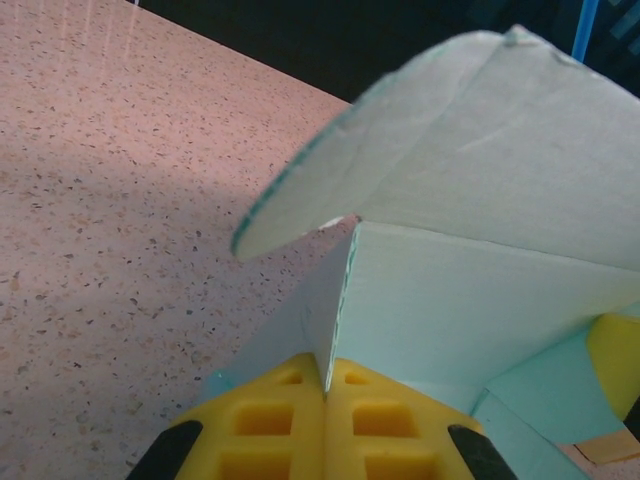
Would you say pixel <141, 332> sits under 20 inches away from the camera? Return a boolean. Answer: true
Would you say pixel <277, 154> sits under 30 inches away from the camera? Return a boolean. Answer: true
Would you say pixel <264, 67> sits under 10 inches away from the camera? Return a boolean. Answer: false
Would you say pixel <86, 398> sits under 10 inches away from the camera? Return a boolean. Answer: true
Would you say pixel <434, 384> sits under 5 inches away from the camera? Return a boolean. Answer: false
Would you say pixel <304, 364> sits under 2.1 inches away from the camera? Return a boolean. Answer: false
